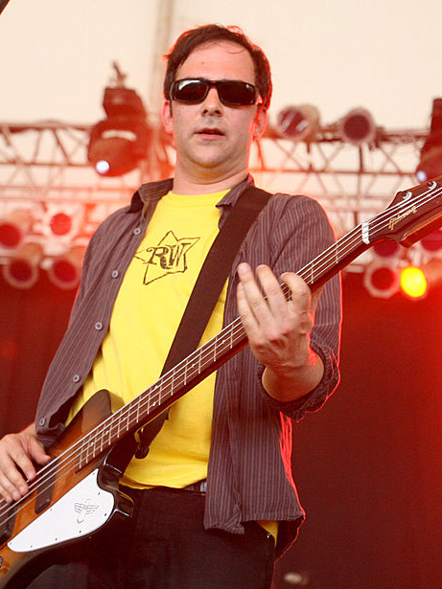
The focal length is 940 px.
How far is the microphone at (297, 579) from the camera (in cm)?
670.7
